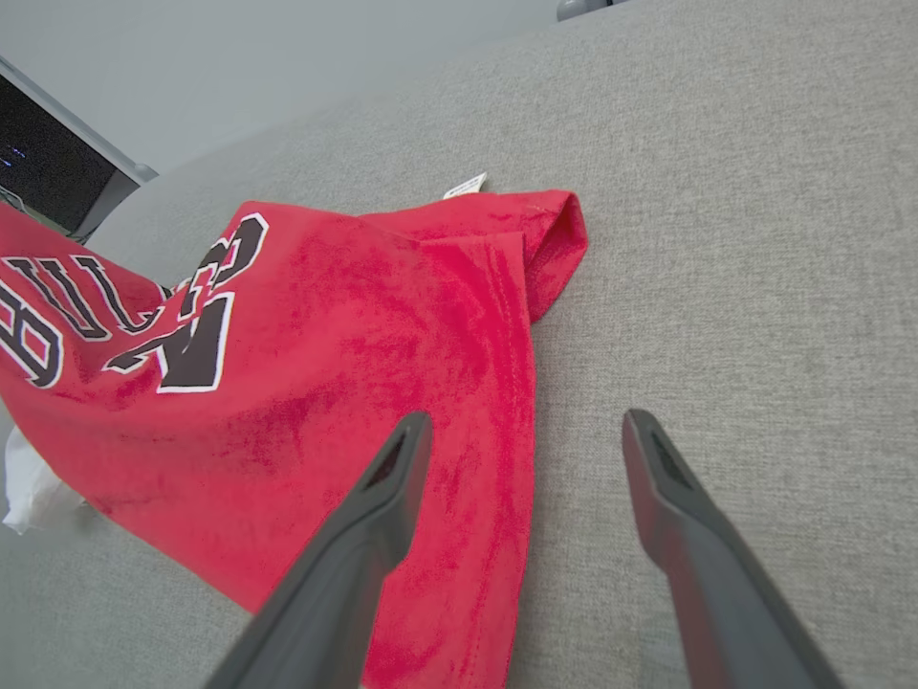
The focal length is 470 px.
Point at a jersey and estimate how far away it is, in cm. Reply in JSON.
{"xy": [309, 384], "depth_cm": 17.3}
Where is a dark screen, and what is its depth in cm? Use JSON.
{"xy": [21, 157], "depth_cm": 130.1}
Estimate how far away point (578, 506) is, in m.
0.15
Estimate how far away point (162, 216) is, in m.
0.45
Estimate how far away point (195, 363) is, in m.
0.19
